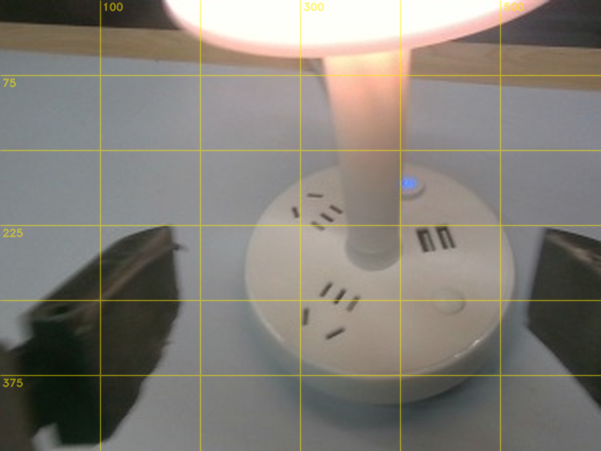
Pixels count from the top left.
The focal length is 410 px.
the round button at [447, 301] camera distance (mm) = 159
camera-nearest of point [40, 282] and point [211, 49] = point [40, 282]
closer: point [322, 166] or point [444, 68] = point [322, 166]
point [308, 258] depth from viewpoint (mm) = 180
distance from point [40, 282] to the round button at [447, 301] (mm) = 216
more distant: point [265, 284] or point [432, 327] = point [265, 284]
